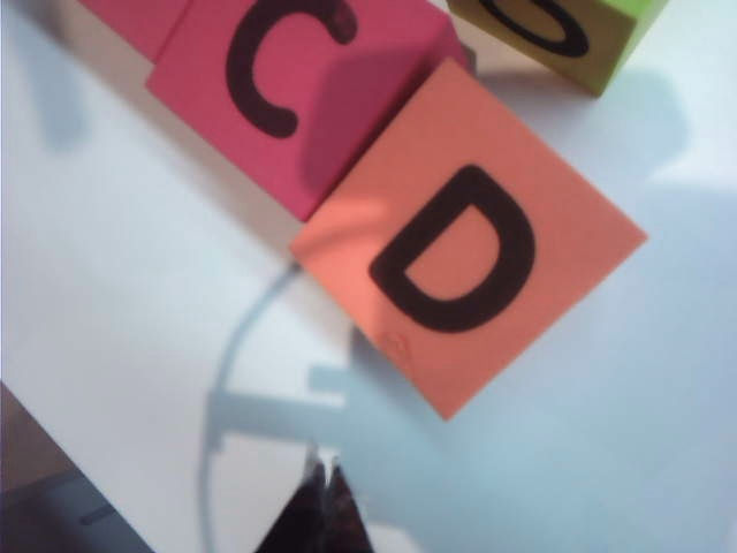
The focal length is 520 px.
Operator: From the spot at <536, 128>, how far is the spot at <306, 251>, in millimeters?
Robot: approx. 76 mm
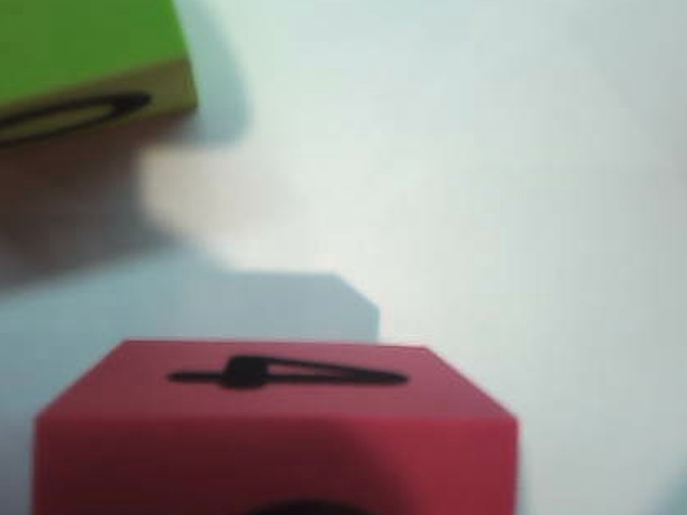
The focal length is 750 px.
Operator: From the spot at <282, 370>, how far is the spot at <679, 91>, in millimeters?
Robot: approx. 108 mm
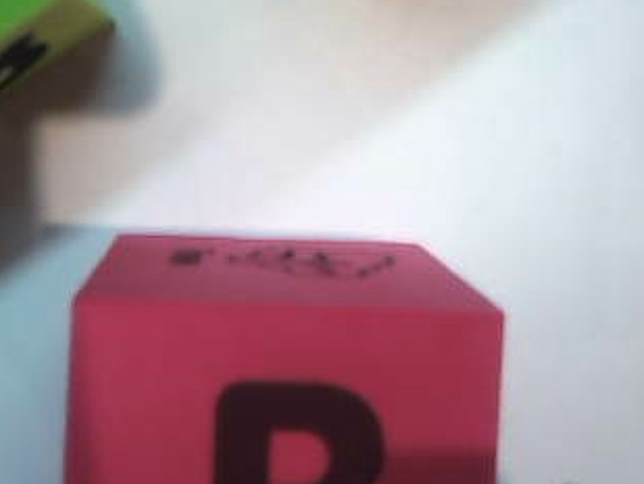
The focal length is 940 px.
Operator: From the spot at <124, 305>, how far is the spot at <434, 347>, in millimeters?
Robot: approx. 36 mm
